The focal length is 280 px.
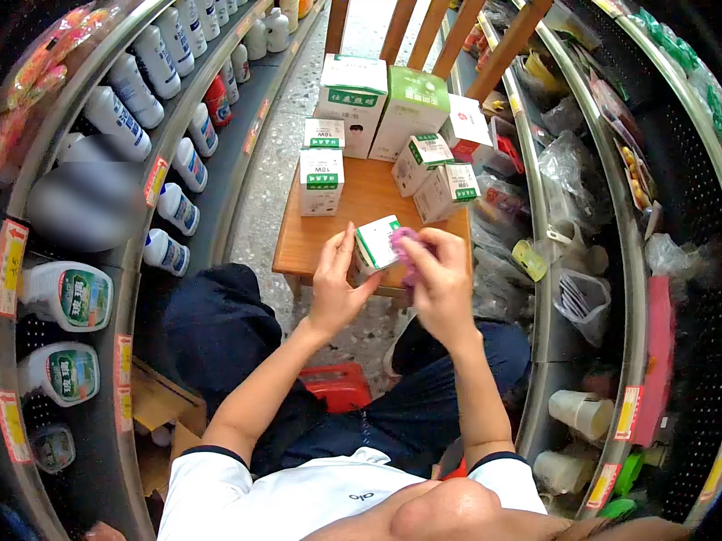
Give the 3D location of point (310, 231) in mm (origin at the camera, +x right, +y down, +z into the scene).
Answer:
(-90, -70, 486)

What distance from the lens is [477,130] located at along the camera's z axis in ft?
1.342

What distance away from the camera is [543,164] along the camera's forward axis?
0.559m

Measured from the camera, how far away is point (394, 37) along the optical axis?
1.137ft

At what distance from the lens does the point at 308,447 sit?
1.201 feet

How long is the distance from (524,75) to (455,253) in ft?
2.857

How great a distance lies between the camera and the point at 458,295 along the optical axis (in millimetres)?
284

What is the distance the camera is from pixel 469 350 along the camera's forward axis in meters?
0.303

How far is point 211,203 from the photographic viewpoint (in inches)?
28.59

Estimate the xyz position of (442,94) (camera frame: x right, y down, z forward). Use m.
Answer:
(0.134, -0.287, 0.373)

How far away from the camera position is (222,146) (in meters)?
0.767

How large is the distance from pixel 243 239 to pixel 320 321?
24.47 inches

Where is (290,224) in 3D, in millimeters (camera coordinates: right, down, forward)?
(-122, -79, 466)

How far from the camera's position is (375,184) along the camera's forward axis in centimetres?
52.3
